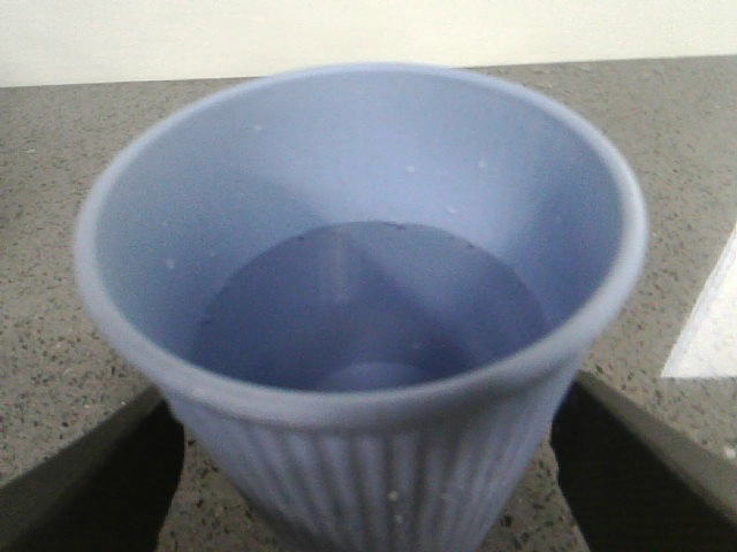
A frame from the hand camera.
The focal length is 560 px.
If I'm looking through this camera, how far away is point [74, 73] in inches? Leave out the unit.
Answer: 14.7
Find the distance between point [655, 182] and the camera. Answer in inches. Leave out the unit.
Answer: 10.3
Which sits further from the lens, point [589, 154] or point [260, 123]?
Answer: point [260, 123]
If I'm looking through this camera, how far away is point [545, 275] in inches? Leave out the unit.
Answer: 4.0
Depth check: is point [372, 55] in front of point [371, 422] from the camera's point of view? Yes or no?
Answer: no
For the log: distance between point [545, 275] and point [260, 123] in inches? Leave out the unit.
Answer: 2.5
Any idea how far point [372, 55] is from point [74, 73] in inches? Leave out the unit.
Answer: 7.7
